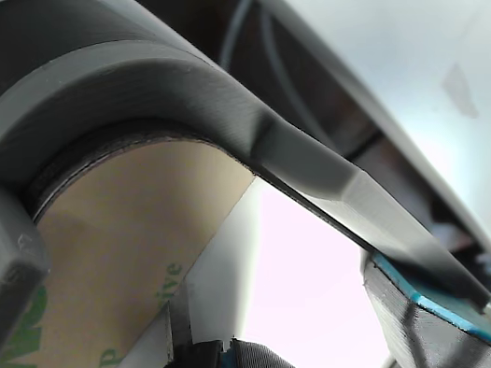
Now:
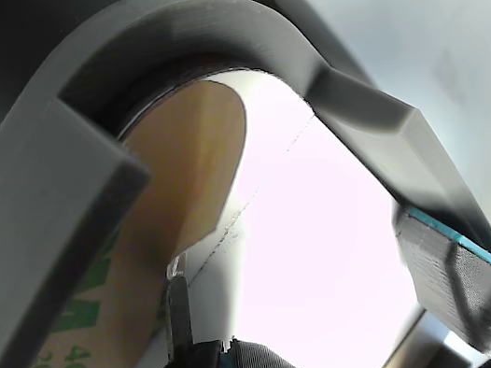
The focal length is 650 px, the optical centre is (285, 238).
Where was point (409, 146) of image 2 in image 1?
[356, 209]
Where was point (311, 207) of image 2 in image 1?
[261, 265]
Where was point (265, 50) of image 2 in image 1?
[200, 109]
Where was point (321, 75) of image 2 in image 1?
[267, 129]
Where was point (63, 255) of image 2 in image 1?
out of view
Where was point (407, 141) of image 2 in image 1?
[352, 205]
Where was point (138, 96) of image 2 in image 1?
[57, 171]
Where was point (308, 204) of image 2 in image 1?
[257, 261]
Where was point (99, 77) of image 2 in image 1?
[18, 151]
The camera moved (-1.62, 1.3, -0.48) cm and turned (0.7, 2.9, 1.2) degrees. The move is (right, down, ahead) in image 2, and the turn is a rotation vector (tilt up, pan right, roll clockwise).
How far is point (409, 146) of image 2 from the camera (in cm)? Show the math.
Same point in image 1: (356, 209)
Lens distortion: small
With the camera's turn undone = (356, 209) rotated by (-0.7, -2.9, -1.2) degrees = (322, 216)
Disparity in x = 322 − 409 = -87 px
Pixels from centre = 322 − 285 = 37 px
Depth = (focal length × move right − pixels from centre × move ahead) / disparity = (650 × (-1.62) − 37 × (-0.48)) / (-87) = (-1053 − (-17.76)) / (-87) = -1035.24 / (-87) = 11.9 cm
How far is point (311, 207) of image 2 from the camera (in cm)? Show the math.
Same point in image 1: (261, 265)
Lens distortion: small
With the camera's turn undone = (261, 265) rotated by (-0.7, -2.9, -1.2) degrees = (229, 274)
Disparity in x = 229 − 311 = -82 px
Pixels from centre = 229 − 285 = -56 px
Depth = (focal length × move right − pixels from centre × move ahead) / disparity = (650 × (-1.62) − (-56) × (-0.48)) / (-82) = (-1053 − 26.88) / (-82) = -1079.88 / (-82) = 13.2 cm
